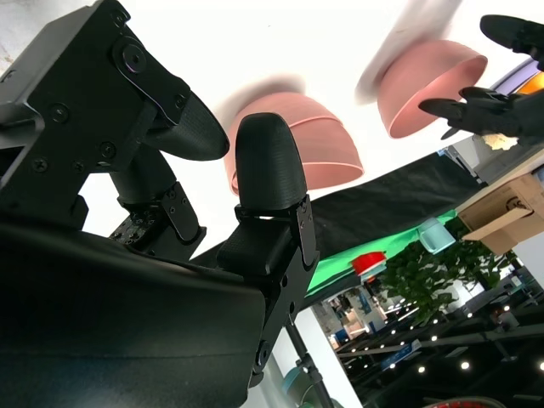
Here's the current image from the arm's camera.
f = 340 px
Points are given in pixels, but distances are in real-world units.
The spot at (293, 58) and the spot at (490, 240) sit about 216 centimetres from each other.
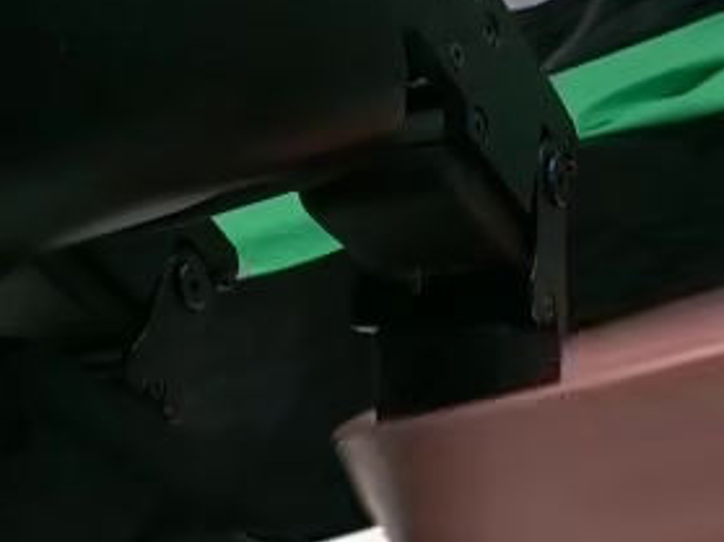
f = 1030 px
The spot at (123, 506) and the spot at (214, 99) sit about 4 centimetres from each other.
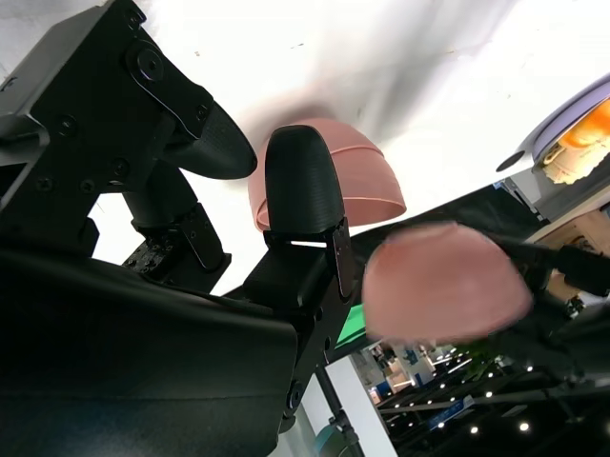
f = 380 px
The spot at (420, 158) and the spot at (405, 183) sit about 6 centimetres from each other.
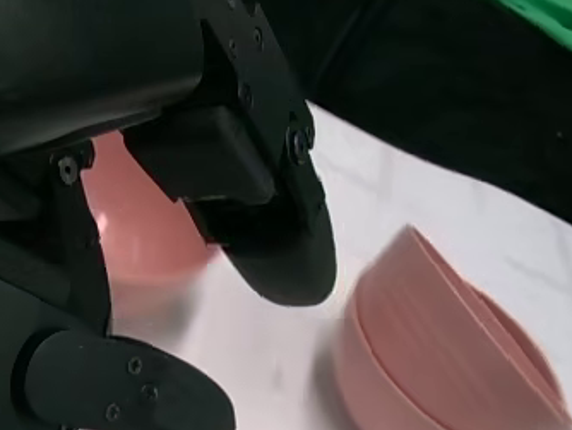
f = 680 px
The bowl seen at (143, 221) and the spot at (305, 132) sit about 20 centimetres from each other.
